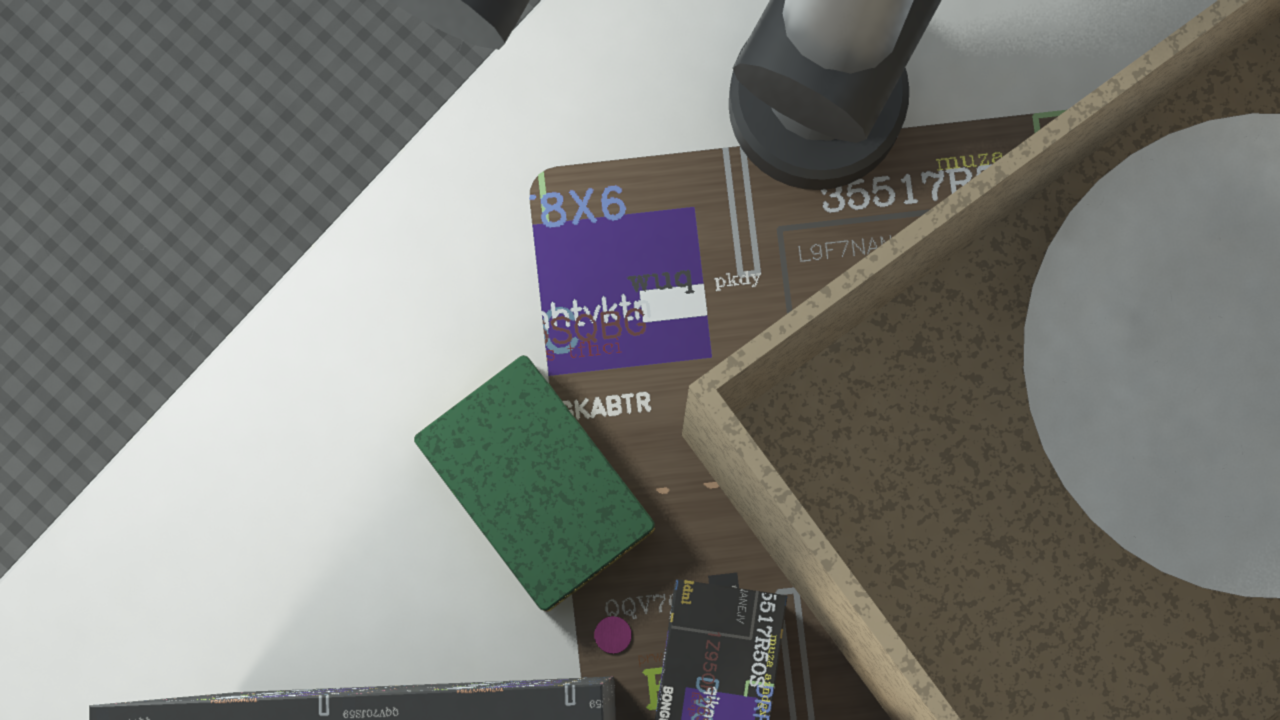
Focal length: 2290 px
Input: Is the coin at x=613, y=634 more than 50 cm from where the picture was taken? Return a boolean.
Output: true
Input: Could you tell me how far apart the spot at x=906, y=707 and the coin at x=613, y=634 really are? Reply in plain English.
Output: Best guess: 18.8 cm.
Input: what is distance between the spot at x=566, y=389 and the sponge at x=534, y=483
Reply in plain English.
Output: Around 6.1 cm.
Input: Compute the depth of the sponge at x=534, y=483 in camera coordinates. Reply in plain English.
Output: It's roughly 115.1 cm from the lens.
Input: Could you estimate how far the spot at x=803, y=236 is from the camera? Reply in plain English.
Output: The spot at x=803, y=236 sits about 119.7 cm away.
Input: What's the camera depth reading for the spot at x=906, y=707? Reply in plain English.
Output: I'd estimate 103.9 cm.
Input: depth from camera for the spot at x=900, y=423
Reply in plain English.
Output: Estimated at 118.1 cm.
